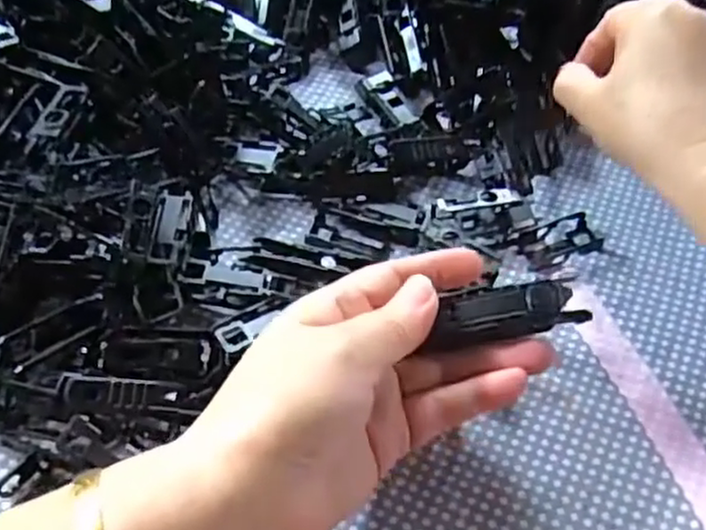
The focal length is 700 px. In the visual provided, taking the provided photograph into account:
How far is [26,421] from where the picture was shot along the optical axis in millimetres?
283

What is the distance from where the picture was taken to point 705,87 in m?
0.30

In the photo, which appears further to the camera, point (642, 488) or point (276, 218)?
point (276, 218)

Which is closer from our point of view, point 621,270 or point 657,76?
point 657,76

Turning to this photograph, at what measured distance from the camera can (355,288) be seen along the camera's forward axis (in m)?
0.26

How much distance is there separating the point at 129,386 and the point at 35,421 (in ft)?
0.15

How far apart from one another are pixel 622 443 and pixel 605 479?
0.061 ft

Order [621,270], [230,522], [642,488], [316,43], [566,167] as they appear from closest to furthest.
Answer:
[230,522]
[642,488]
[621,270]
[566,167]
[316,43]

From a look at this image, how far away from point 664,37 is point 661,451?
0.18 metres

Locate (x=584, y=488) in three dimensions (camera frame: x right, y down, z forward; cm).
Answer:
(9.1, 8.8, 27.8)

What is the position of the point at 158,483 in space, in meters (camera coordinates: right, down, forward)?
(-0.056, 0.063, 0.203)

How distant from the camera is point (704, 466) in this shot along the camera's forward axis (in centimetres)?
28.4

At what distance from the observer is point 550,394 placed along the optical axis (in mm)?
301

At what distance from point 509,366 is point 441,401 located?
0.03 m

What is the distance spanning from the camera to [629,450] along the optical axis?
0.945ft

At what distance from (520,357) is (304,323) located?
83mm

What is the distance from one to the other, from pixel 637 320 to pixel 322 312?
16.4 centimetres

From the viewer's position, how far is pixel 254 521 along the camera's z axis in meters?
0.20

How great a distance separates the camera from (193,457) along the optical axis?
0.21 metres

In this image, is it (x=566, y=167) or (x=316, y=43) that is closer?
(x=566, y=167)

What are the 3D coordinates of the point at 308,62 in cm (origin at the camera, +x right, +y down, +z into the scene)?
(-2.6, -12.0, 41.9)

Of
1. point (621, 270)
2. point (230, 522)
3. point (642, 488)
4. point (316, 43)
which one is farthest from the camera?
point (316, 43)

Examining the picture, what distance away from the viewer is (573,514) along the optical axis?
0.890 ft
